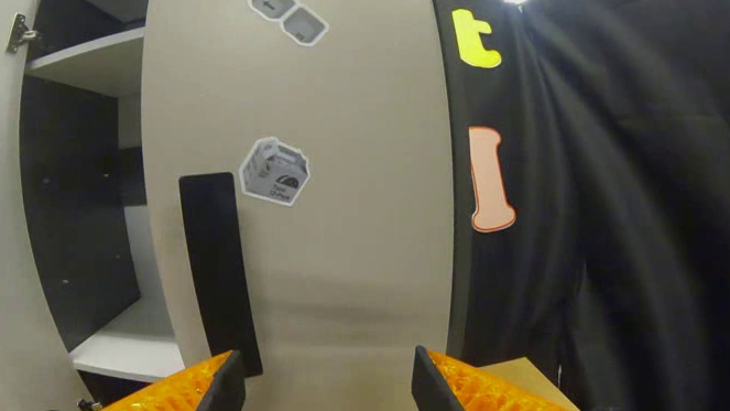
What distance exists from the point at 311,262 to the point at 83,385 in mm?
417

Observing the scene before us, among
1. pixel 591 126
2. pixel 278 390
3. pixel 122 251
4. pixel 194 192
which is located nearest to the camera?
pixel 194 192

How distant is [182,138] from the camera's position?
230 mm

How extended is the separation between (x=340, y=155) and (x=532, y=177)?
874 millimetres

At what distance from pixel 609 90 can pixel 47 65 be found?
3.821 feet

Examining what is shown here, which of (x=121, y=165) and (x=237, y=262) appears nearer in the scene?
(x=237, y=262)

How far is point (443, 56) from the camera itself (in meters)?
0.29

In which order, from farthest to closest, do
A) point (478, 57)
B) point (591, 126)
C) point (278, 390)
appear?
point (478, 57)
point (591, 126)
point (278, 390)

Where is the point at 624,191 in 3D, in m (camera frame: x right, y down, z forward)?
(0.684, -0.043, 0.734)

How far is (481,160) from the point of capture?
2.964ft

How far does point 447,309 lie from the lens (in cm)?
33.0

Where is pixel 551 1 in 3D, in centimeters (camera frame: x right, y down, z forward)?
(64.4, -75.7, 85.8)

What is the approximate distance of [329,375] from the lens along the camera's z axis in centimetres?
29.8

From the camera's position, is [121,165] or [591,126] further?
[591,126]

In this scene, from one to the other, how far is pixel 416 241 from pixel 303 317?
0.405 feet

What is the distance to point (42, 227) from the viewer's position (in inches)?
11.99

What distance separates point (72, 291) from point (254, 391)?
0.32 meters

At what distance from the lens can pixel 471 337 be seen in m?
0.91

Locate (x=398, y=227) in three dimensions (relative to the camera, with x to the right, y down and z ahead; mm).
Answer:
(29, 21, 298)

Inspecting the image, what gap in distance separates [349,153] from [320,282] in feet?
0.40

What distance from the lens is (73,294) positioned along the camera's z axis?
35.4 cm

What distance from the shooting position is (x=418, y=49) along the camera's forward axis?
284mm
